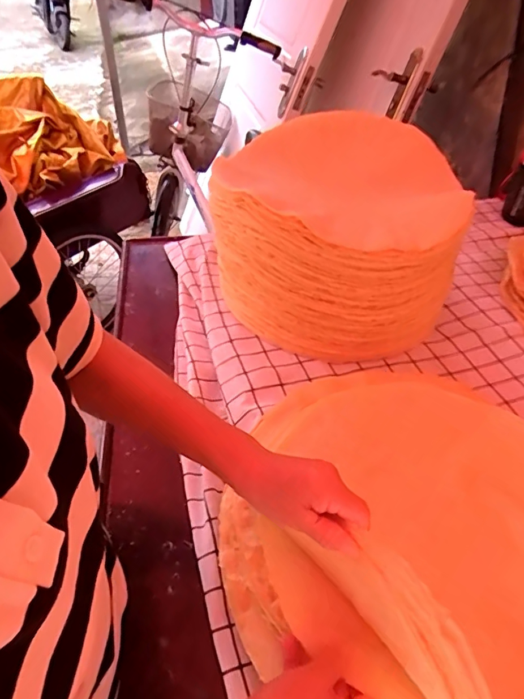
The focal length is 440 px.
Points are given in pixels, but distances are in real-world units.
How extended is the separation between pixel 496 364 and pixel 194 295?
0.49 metres

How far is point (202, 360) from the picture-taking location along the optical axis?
2.186ft

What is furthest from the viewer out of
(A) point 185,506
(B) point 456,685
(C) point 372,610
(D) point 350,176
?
(D) point 350,176

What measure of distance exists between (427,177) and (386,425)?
0.39 metres

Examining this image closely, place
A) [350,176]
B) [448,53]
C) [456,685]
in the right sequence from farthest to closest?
[448,53], [350,176], [456,685]

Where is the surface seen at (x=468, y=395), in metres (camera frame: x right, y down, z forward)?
(0.262, 0.059, 0.557)

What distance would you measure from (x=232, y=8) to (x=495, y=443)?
2.53 meters

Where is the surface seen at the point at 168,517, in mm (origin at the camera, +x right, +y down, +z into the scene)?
(-108, 194, 507)

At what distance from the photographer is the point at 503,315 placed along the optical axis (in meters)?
0.71

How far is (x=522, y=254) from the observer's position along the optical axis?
2.616ft

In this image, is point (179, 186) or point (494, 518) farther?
point (179, 186)

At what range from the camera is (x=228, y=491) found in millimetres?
481

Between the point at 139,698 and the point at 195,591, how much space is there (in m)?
0.10

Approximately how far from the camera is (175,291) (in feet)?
2.62

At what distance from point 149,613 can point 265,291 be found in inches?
15.57

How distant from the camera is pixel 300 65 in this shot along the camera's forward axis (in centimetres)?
132.8

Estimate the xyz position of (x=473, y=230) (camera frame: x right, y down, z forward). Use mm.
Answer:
(447, -251, 929)

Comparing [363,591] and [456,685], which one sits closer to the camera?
[456,685]

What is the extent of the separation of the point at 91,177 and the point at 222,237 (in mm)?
1138

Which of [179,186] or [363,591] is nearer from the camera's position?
[363,591]

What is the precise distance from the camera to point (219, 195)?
0.57m

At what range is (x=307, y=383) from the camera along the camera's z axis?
599 mm

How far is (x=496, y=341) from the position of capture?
67.3 centimetres
